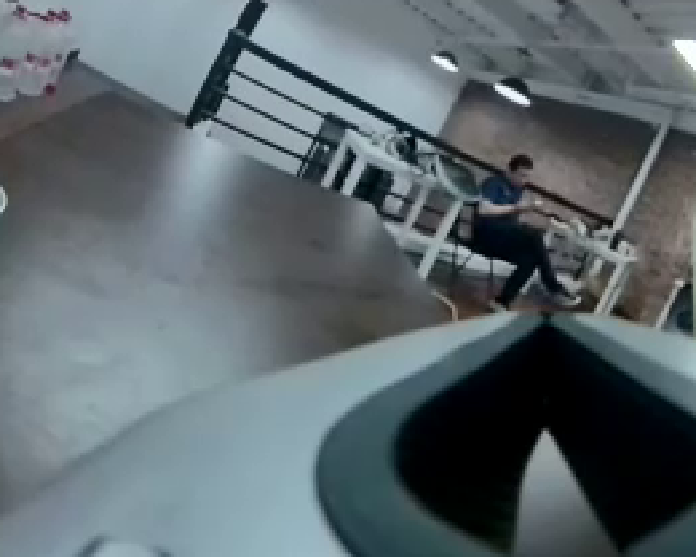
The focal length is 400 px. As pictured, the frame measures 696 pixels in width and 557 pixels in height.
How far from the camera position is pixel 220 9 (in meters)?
4.91

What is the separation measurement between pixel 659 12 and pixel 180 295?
143.90 inches

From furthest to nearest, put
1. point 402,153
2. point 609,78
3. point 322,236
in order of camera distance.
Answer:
point 609,78
point 402,153
point 322,236

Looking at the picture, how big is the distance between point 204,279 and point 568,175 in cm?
487.3

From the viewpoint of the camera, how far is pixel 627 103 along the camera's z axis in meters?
3.59

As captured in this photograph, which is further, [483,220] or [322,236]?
[483,220]

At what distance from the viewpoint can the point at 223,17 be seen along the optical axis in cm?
497.5

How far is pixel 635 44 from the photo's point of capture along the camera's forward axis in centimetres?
253.5

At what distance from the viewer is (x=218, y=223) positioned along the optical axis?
0.77 m

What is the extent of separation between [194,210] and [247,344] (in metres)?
0.32

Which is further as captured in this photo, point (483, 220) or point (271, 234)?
point (483, 220)

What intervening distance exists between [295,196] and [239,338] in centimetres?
58.1

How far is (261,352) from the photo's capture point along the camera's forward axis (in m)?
0.54

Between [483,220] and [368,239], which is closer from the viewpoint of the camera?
[368,239]

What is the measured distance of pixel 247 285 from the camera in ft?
2.14

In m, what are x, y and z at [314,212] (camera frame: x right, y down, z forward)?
(-0.082, -0.151, 1.016)

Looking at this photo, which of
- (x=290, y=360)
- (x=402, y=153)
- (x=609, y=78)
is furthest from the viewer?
(x=609, y=78)

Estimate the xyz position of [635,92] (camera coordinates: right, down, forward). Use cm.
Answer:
(307.2, -192.0, 333.3)

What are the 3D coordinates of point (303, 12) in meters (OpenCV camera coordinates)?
(-0.852, -3.383, 4.901)

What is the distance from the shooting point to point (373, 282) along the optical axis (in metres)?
0.82

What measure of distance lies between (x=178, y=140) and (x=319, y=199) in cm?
37.7

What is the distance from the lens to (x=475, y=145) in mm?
5779

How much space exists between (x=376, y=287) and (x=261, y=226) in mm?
249
